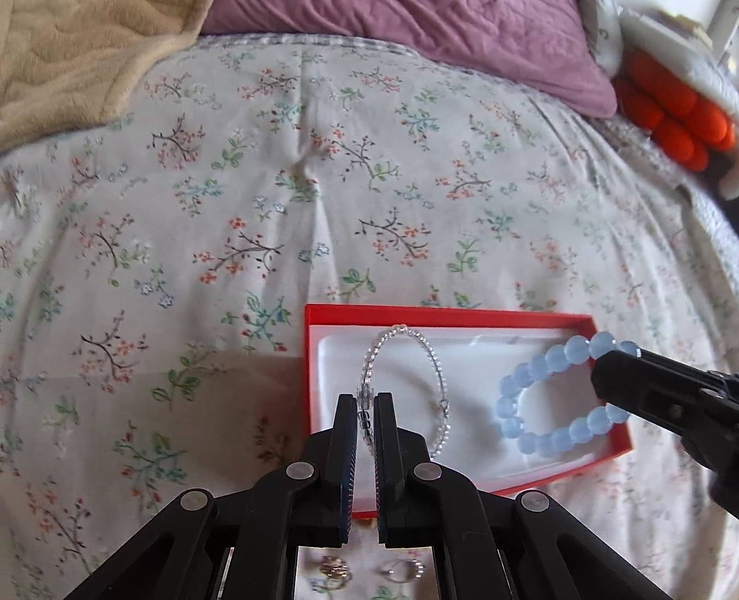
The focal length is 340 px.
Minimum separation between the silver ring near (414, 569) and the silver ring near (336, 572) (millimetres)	18mm
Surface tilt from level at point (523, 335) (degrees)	28°
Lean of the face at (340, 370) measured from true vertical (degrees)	82°
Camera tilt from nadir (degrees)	33°
